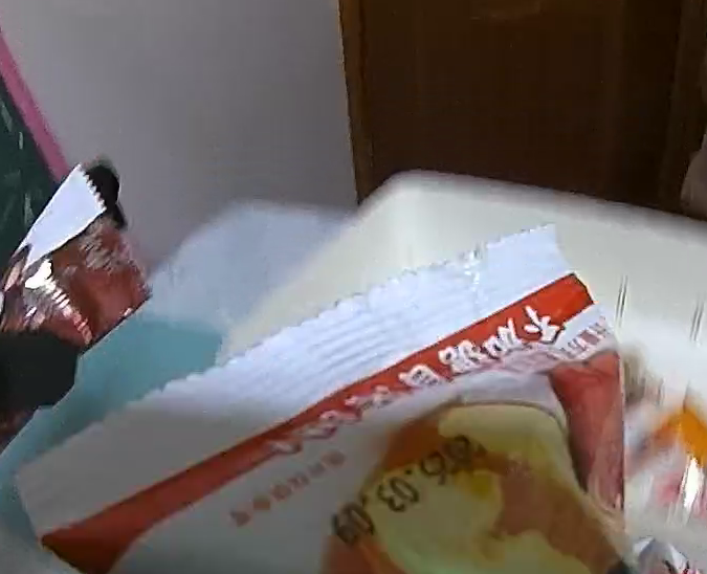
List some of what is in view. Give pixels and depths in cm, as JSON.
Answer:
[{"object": "brown packet", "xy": [70, 268], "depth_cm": 15.3}]

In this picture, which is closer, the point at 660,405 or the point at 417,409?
the point at 417,409

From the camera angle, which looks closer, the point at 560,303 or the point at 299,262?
the point at 560,303

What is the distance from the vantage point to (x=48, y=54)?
956 mm

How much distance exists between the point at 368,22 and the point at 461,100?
33.6 cm

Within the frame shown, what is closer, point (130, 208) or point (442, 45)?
point (130, 208)

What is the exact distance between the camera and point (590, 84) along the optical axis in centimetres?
141.2

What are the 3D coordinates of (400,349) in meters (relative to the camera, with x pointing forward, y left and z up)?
(0.078, -0.006, -0.008)

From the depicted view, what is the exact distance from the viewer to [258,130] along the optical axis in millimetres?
1500

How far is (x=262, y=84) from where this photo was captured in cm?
146.6

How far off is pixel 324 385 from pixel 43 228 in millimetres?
125

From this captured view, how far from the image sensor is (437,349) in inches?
3.09

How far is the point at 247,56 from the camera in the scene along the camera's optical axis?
1393mm

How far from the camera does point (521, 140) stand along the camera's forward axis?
1592 mm

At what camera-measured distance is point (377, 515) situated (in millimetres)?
64

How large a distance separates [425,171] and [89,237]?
1.690 meters

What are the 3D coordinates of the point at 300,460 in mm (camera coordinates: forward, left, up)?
(67, 6, -18)

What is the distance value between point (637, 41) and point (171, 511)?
150.2cm
